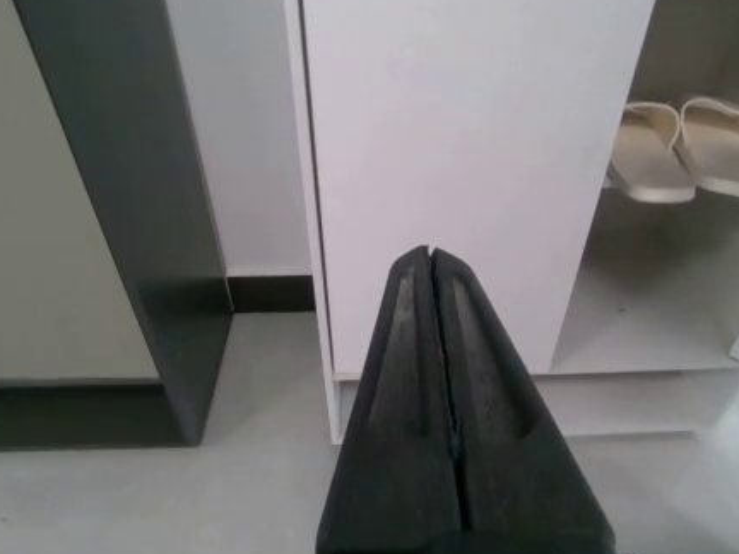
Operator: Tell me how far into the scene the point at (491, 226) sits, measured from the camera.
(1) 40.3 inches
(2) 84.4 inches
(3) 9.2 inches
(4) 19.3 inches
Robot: 4
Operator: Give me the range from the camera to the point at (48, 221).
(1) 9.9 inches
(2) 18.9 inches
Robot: 2
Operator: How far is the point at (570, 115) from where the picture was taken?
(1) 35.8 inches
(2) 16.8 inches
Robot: 2
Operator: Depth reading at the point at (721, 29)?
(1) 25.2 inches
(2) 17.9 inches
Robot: 1
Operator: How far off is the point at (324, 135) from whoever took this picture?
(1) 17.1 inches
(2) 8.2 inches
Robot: 1
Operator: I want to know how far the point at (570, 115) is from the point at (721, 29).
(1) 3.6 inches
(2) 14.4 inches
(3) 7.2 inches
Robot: 2
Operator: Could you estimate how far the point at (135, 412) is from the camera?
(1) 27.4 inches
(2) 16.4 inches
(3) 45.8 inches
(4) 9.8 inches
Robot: 1
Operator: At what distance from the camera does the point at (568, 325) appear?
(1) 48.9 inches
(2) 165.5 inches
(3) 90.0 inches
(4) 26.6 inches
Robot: 4
